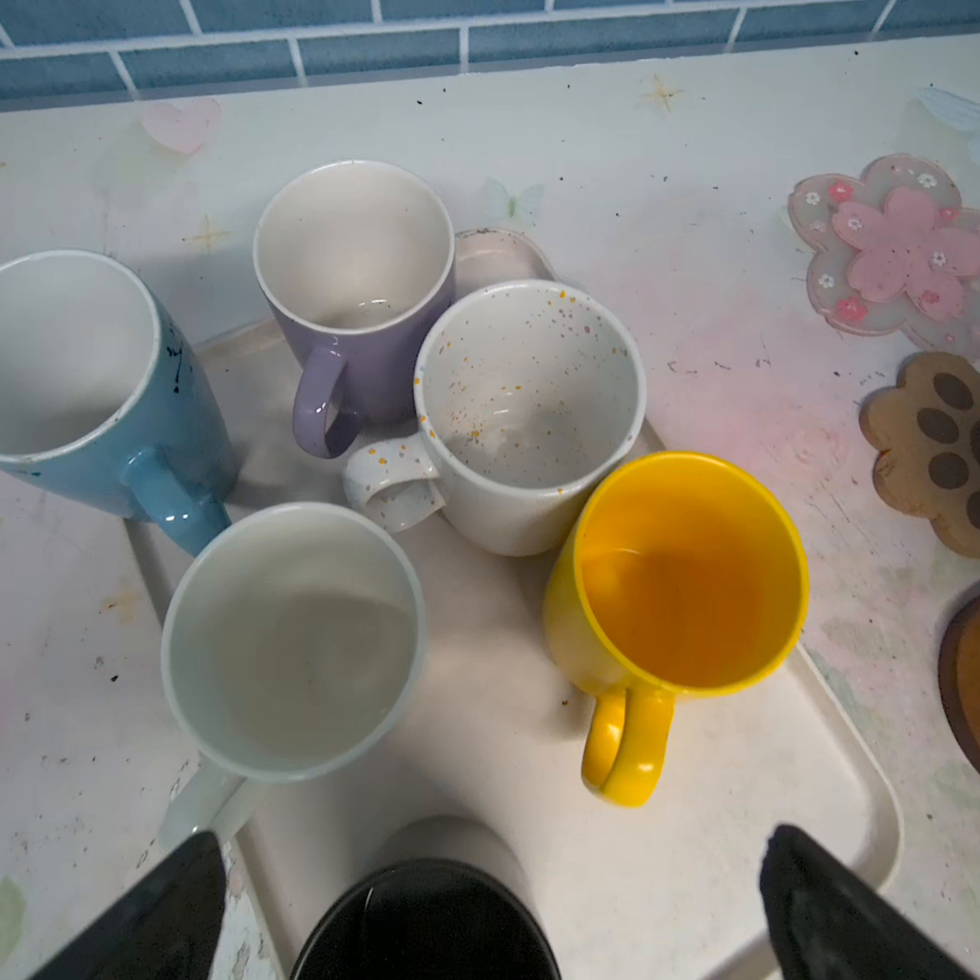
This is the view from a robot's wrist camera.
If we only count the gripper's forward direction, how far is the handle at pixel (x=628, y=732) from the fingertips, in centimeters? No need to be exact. 8 centimeters
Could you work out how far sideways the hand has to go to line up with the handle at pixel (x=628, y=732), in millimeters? right by 46 millimeters
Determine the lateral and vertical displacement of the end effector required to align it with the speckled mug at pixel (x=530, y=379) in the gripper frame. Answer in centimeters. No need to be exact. right by 2 centimeters, up by 2 centimeters
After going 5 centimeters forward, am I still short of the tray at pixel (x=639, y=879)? yes
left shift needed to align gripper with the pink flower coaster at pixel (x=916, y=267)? no
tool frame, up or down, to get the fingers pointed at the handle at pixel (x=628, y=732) down
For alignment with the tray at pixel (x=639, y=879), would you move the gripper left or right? right
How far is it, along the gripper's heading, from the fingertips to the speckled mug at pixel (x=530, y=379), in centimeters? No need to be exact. 22 centimeters
